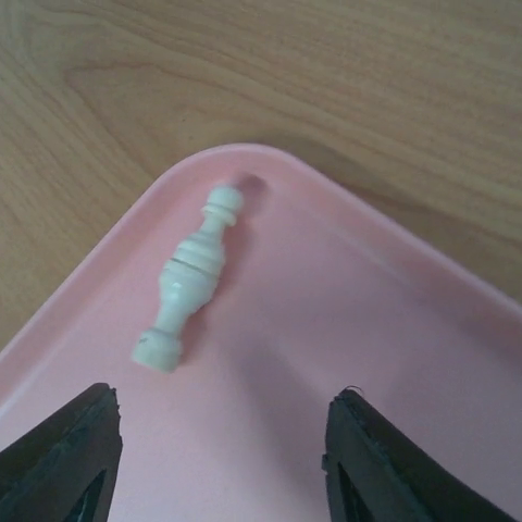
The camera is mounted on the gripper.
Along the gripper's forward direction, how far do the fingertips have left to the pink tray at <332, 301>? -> around 3.3 centimeters
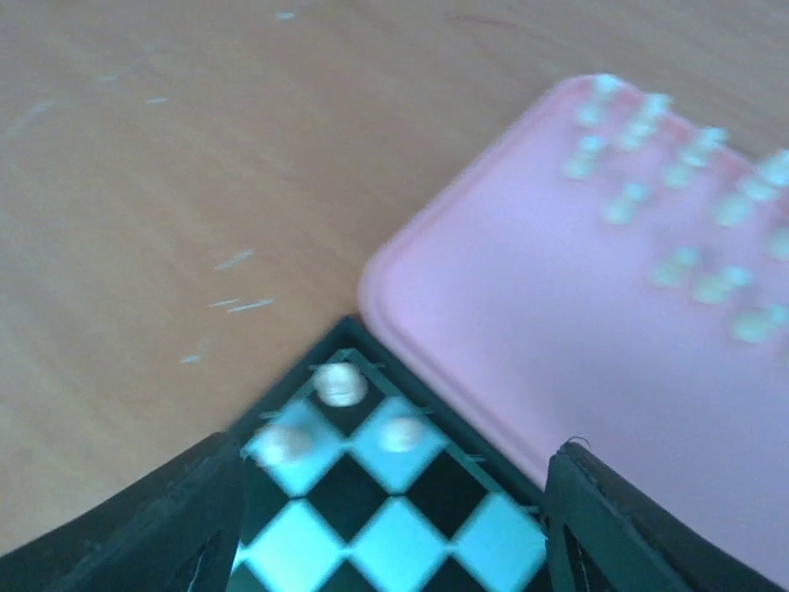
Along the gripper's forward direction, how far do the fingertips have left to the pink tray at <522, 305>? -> around 16.3 centimeters
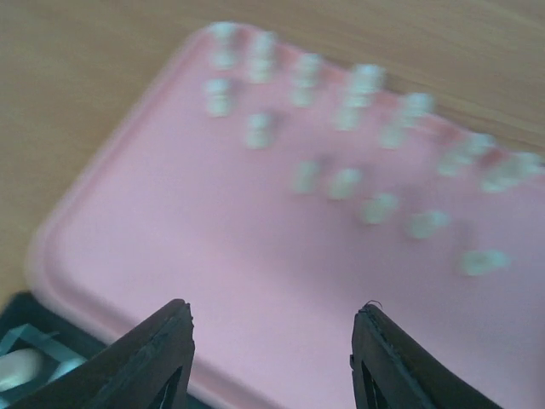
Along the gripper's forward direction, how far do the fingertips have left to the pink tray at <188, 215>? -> around 11.6 centimeters
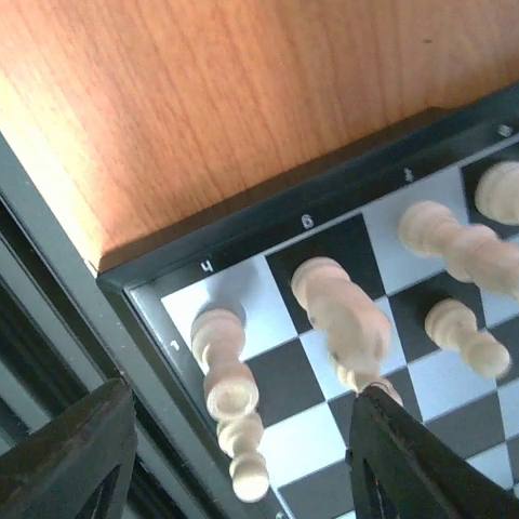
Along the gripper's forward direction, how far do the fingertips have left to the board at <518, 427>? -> around 5.8 centimeters
